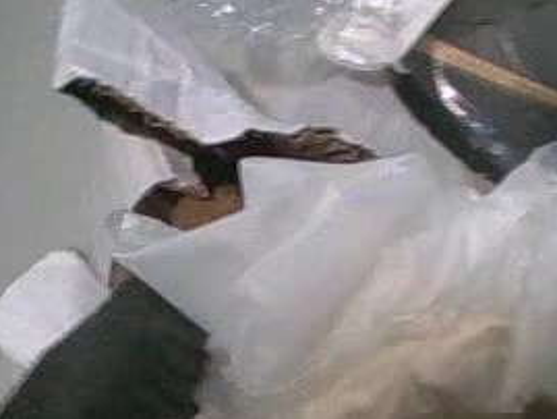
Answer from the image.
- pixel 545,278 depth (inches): 3
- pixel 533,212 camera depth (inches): 3
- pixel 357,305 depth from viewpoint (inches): 3
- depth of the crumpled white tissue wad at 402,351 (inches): 3
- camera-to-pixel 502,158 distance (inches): 4
